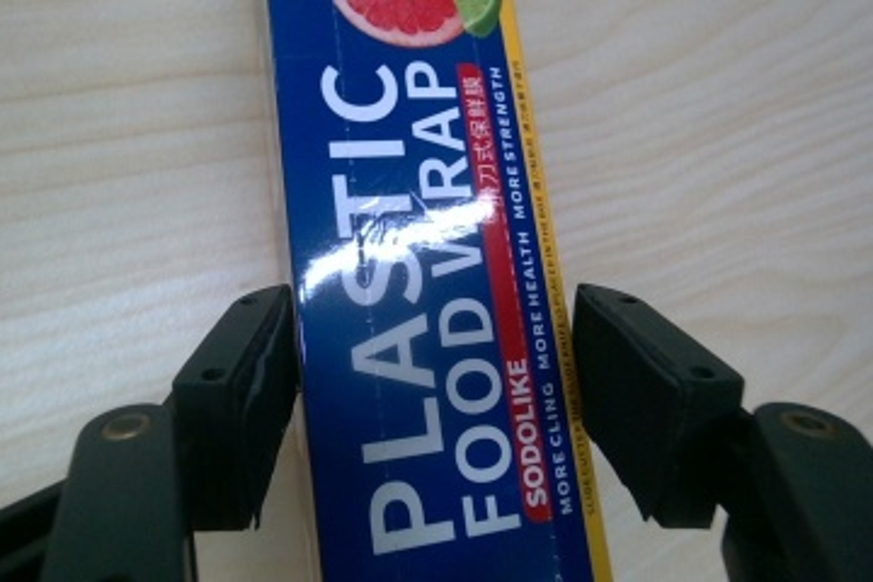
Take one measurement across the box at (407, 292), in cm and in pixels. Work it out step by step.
True span ≈ 4.7 cm
Opposite edges: (299, 304), (559, 277)
Span in pixels = √((559 − 299)² + (304 − 277)²) = 261 px
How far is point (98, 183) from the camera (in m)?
0.131
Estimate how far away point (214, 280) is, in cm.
13.5
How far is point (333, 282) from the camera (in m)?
0.089
